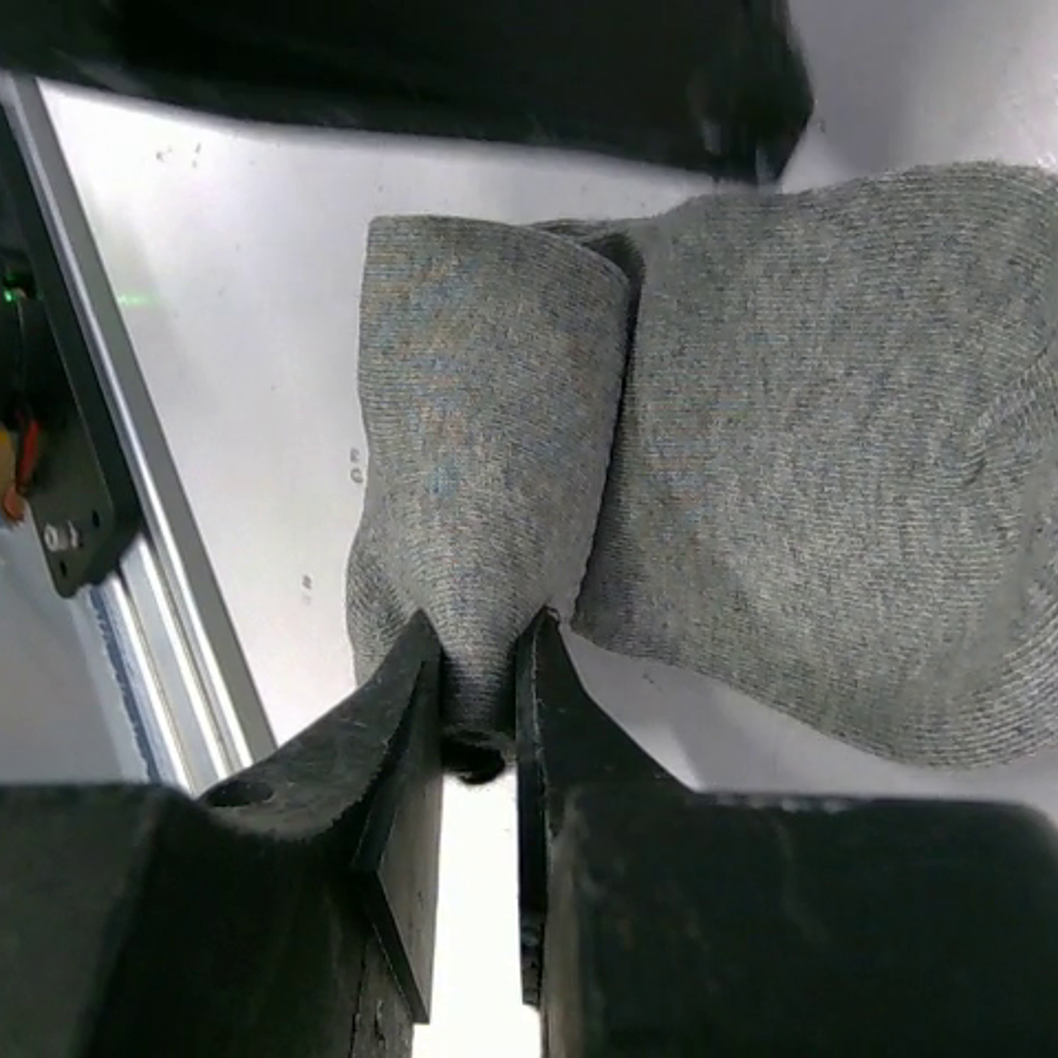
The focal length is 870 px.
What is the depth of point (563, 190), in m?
0.165
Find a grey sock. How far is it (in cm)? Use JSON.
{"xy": [904, 497], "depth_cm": 11.9}
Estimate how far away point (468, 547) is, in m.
0.128
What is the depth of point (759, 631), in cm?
13.7
